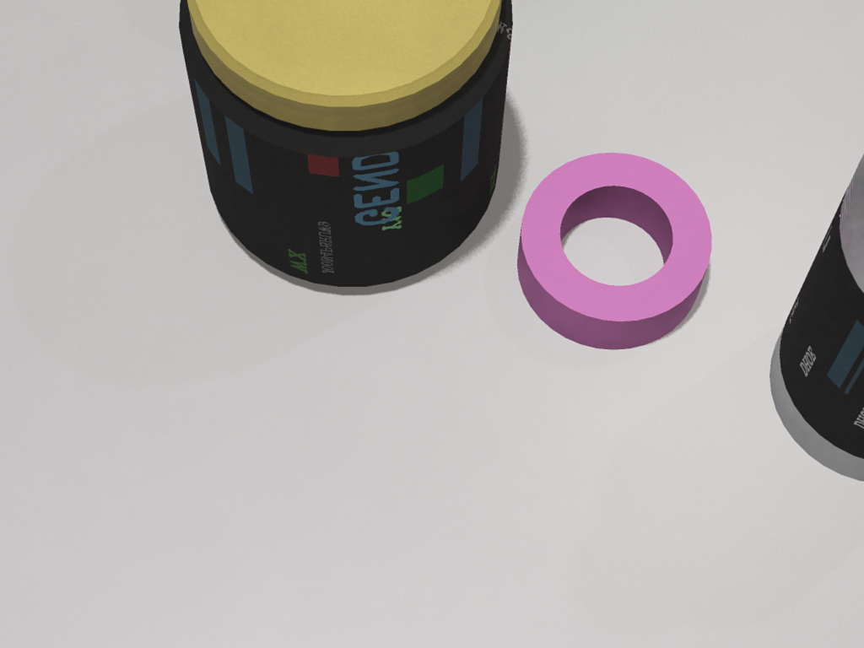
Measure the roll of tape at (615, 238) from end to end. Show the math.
Physical size ~ 5.7 cm
Edges: (590, 346), (635, 155)
Size in the image = sqrt((635 - 590)**2 + (346 - 155)**2) = 196 px
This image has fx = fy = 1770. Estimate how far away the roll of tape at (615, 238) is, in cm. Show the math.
Depth = focal length * physical size / size in the image = 1770 * 5.7 / 196 = 51.5 cm
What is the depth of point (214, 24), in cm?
43.4
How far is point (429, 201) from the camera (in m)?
0.475
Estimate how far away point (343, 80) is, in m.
0.428
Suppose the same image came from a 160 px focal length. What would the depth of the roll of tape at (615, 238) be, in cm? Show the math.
Depth = focal length * physical size / size in the image = 160 * 5.7 / 196 = 4.7 cm
